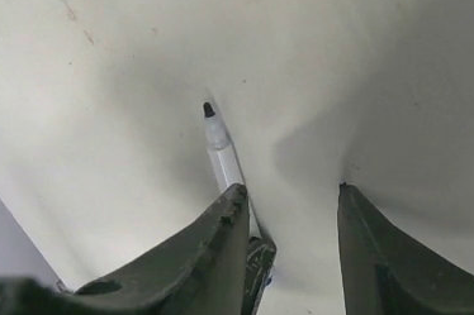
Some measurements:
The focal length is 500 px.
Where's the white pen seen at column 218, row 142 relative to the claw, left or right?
Should be left.

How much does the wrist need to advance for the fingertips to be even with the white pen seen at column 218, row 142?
3.2 centimeters in the pointing direction.

